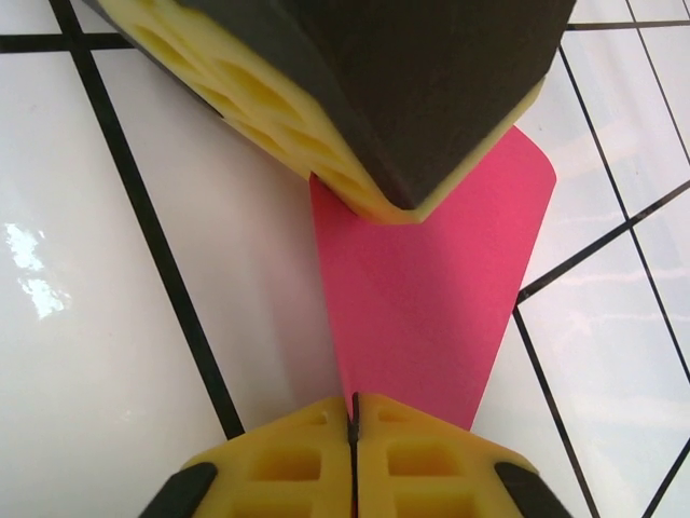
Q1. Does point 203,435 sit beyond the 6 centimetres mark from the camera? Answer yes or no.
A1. Yes.

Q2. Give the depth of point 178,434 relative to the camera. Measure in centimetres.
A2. 8.5 centimetres.

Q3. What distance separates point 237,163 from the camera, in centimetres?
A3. 10.4 centimetres.

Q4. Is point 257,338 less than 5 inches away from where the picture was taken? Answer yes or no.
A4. Yes.

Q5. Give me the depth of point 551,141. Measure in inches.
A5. 7.0 inches.

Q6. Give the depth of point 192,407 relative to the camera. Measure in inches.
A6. 3.5 inches.

